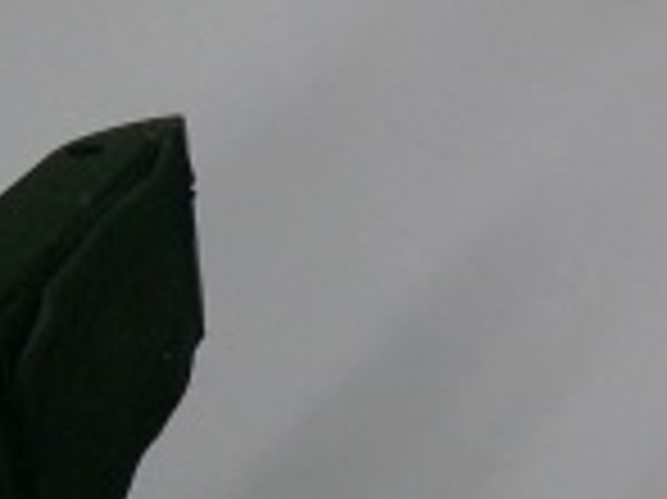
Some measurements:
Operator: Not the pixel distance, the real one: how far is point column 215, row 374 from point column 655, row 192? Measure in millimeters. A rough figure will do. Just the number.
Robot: 126
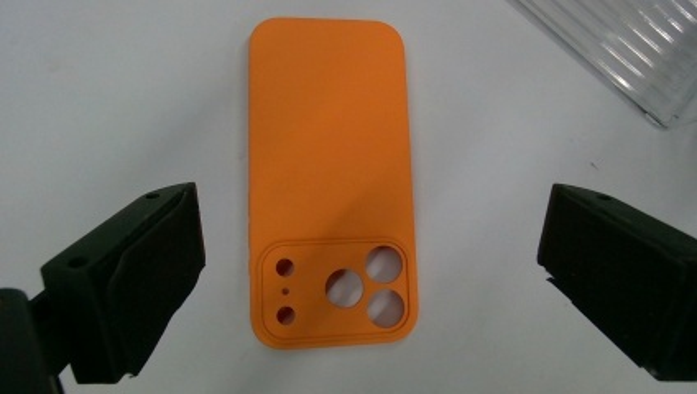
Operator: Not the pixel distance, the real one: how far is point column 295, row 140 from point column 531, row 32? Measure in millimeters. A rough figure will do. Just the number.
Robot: 147
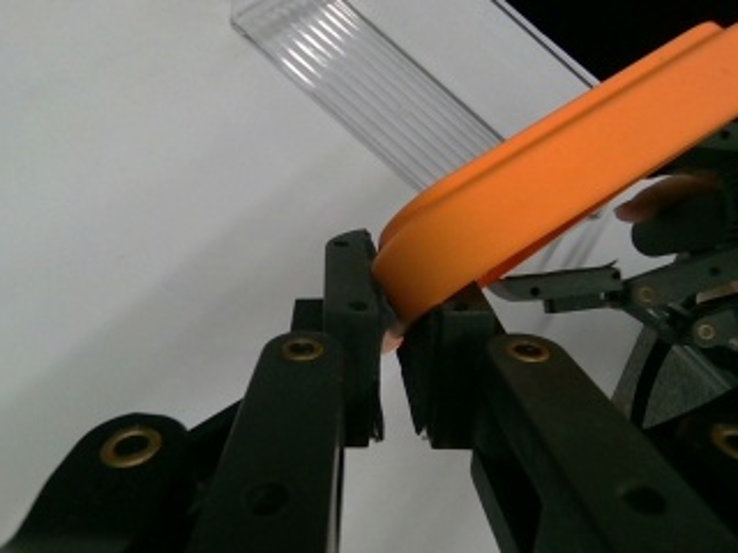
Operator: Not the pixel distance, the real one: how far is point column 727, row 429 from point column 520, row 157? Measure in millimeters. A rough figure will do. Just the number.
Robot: 50
